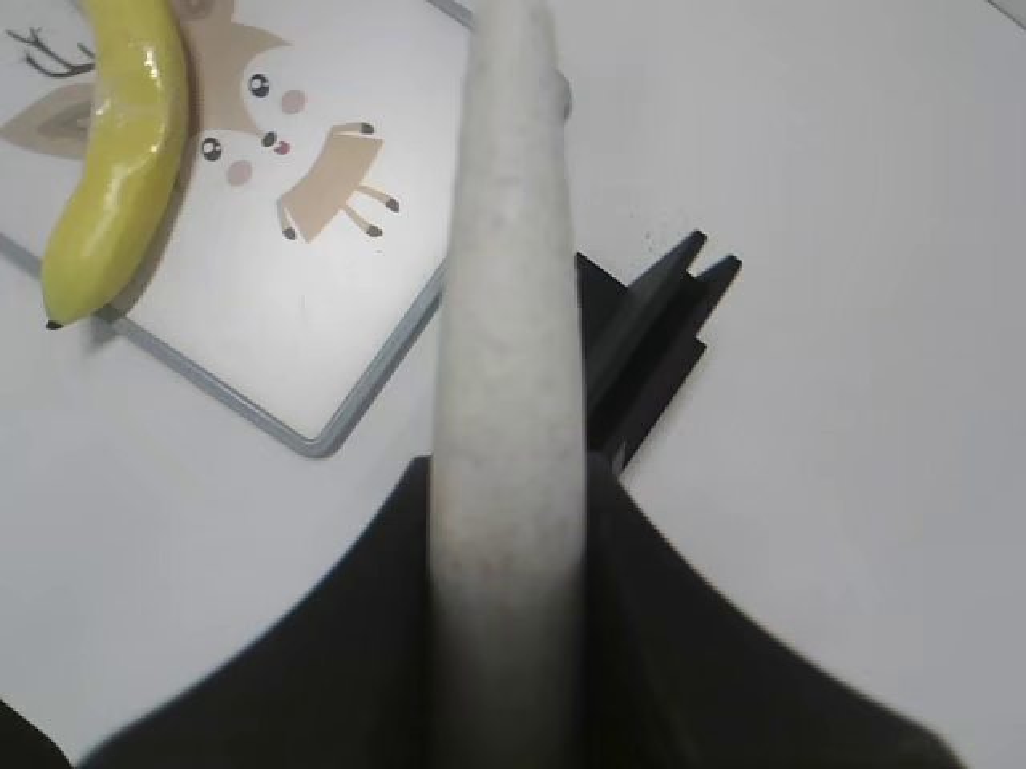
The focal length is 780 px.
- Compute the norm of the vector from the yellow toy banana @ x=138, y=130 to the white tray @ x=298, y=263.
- about 8.5 cm
